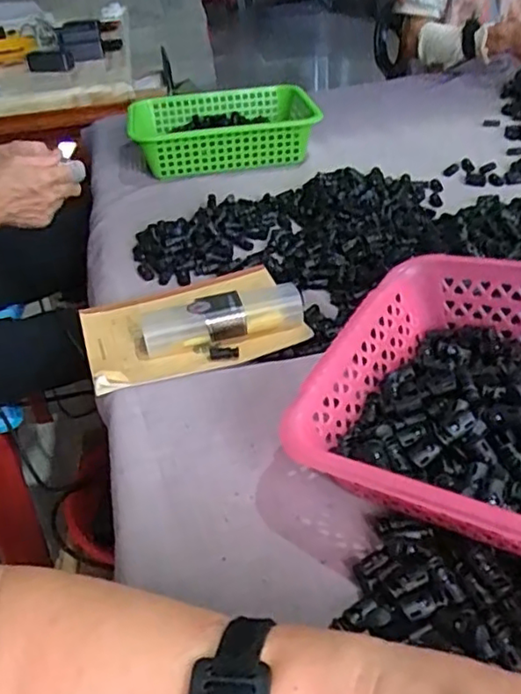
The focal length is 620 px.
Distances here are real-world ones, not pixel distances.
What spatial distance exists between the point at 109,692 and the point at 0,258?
30.23 inches

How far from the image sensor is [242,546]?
408 mm

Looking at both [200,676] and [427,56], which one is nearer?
[200,676]

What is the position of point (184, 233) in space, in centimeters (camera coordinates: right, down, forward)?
(-9.5, -14.3, 76.5)

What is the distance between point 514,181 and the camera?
890 millimetres

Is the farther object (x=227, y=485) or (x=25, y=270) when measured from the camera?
(x=25, y=270)

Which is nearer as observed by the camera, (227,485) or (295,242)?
(227,485)

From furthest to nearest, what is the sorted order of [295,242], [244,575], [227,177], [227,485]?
[227,177] > [295,242] > [227,485] > [244,575]

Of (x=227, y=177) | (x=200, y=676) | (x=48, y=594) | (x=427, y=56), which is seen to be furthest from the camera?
(x=427, y=56)

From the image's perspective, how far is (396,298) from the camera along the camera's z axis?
494 millimetres

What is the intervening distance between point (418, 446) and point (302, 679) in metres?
0.171

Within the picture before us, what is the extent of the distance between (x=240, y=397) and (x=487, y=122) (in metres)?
0.805

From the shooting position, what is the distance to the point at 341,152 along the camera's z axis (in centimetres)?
101.7

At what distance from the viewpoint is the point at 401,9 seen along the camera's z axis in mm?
1312

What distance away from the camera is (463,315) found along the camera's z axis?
0.501 metres

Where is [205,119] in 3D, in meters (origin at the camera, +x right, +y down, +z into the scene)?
(-0.096, -0.396, 1.057)

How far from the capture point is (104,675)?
0.291 meters

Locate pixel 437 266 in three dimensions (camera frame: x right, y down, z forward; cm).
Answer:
(14.2, -6.5, 50.0)

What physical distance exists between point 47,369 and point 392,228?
458mm

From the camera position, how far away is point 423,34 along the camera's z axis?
127.6 cm

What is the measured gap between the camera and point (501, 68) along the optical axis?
4.125 feet

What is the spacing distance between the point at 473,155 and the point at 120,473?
0.773 m

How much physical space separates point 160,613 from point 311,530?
137mm
